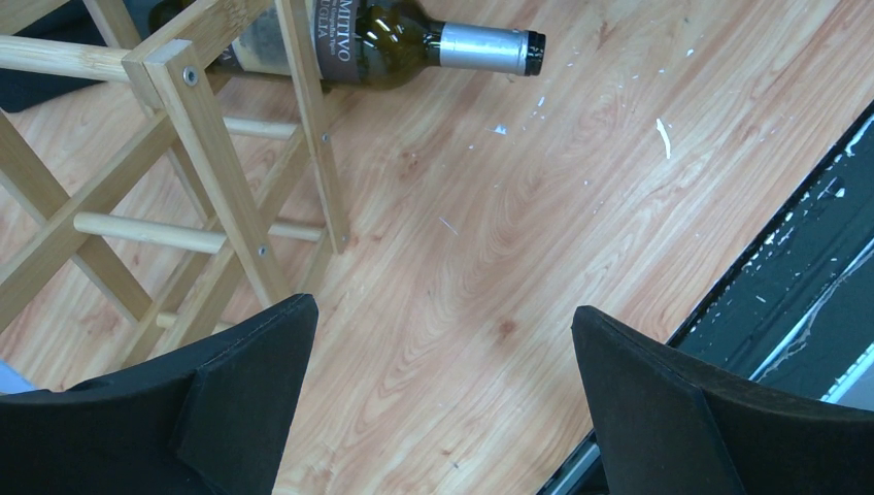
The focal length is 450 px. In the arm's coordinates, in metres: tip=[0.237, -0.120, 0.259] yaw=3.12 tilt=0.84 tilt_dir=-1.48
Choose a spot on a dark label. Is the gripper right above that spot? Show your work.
Dark label: pixel (332, 26)
Going straight down, the gripper lands at: (482, 262)
Offset right in the picture ~ -0.091 m
Offset up in the picture ~ 0.155 m
Picture right, in the arm's axes = (cos(yaw), sin(yaw)) = (cos(3.12), sin(3.12)) = (-1.000, 0.022)
Picture up, in the arm's axes = (-sin(yaw), cos(yaw)) = (-0.022, -1.000)
Move = offset right * picture right + offset up * picture up = -0.091 * (-1.000, 0.022) + 0.155 * (-0.022, -1.000) = (0.088, -0.157) m
New position = tip + move = (0.237, -0.120) + (0.088, -0.157) = (0.325, -0.277) m
Length of the move = sqrt(0.088**2 + (-0.157)**2) = 0.180 m
Lined up (within 0.02 m)? 0.180 >= 0.02, so no
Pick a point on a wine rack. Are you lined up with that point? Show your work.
Wine rack: pixel (159, 62)
Going straight down, the gripper lands at: (482, 262)
Offset right in the picture ~ -0.106 m
Offset up in the picture ~ 0.086 m
Picture right, in the arm's axes = (cos(yaw), sin(yaw)) = (cos(3.12), sin(3.12)) = (-1.000, 0.022)
Picture up, in the arm's axes = (-sin(yaw), cos(yaw)) = (-0.022, -1.000)
Move = offset right * picture right + offset up * picture up = -0.106 * (-1.000, 0.022) + 0.086 * (-0.022, -1.000) = (0.104, -0.088) m
New position = tip + move = (0.237, -0.120) + (0.104, -0.088) = (0.341, -0.208) m
Length of the move = sqrt(0.104**2 + (-0.088)**2) = 0.136 m
Lined up (within 0.02 m)? 0.136 >= 0.02, so no
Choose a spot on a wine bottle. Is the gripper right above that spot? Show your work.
Wine bottle: pixel (380, 40)
Going straight down, the gripper lands at: (482, 262)
Offset right in the picture ~ -0.063 m
Offset up in the picture ~ 0.150 m
Picture right, in the arm's axes = (cos(yaw), sin(yaw)) = (cos(3.12), sin(3.12)) = (-1.000, 0.022)
Picture up, in the arm's axes = (-sin(yaw), cos(yaw)) = (-0.022, -1.000)
Move = offset right * picture right + offset up * picture up = -0.063 * (-1.000, 0.022) + 0.150 * (-0.022, -1.000) = (0.060, -0.151) m
New position = tip + move = (0.237, -0.120) + (0.060, -0.151) = (0.297, -0.271) m
Length of the move = sqrt(0.060**2 + (-0.151)**2) = 0.162 m
Lined up (within 0.02 m)? 0.162 >= 0.02, so no
